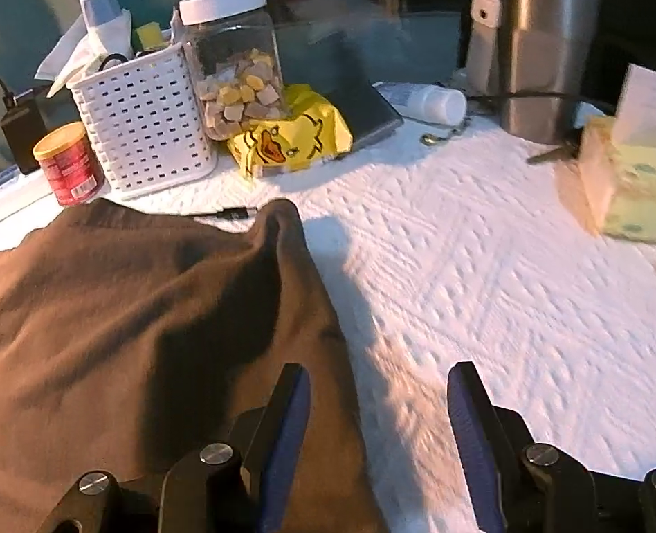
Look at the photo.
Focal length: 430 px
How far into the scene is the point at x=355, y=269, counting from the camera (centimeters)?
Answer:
23.9 centimeters.
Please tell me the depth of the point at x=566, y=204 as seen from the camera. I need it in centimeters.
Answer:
25.4 centimeters.
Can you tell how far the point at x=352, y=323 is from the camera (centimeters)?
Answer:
21.4 centimeters.
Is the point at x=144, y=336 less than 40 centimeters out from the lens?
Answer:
Yes.
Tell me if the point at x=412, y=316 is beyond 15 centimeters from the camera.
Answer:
Yes.
